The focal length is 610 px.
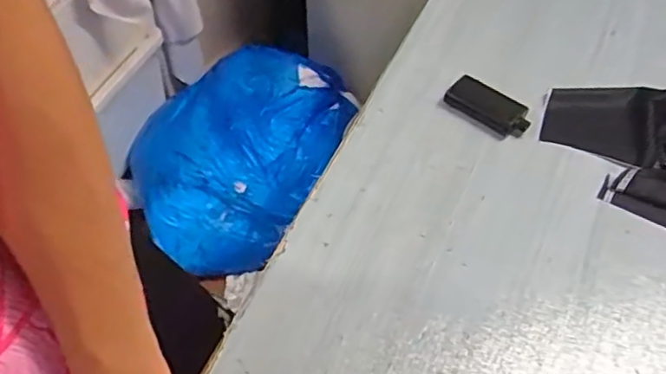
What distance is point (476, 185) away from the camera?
2.138 feet

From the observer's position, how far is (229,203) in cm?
131.0

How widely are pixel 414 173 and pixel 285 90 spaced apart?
0.720 metres

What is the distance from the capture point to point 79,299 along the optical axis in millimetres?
319

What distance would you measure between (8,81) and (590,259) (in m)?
0.526

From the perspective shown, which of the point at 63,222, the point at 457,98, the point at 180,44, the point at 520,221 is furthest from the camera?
the point at 180,44

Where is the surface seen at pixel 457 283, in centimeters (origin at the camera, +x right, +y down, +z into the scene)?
(11.8, 9.1, 58.0)

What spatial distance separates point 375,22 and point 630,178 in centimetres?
113.2

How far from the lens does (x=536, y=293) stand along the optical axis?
1.870ft

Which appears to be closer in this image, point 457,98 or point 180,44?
point 457,98

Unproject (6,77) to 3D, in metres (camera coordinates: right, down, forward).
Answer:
(-0.135, -0.045, 0.253)

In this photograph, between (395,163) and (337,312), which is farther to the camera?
(395,163)

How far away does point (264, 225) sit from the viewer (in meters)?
1.313

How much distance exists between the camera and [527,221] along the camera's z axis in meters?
0.622

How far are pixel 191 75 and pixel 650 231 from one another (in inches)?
48.58

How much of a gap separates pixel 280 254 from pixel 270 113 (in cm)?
75.5

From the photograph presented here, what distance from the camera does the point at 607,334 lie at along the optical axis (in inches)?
21.39

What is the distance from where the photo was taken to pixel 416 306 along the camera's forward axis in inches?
22.21

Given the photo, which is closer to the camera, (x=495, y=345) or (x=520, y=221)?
(x=495, y=345)

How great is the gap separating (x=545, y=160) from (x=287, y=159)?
0.726m

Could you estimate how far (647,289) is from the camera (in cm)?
57.2

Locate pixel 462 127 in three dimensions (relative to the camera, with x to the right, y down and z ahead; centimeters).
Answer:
(14.8, -6.8, 69.8)

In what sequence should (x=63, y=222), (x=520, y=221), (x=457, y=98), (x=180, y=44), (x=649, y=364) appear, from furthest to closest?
1. (x=180, y=44)
2. (x=457, y=98)
3. (x=520, y=221)
4. (x=649, y=364)
5. (x=63, y=222)
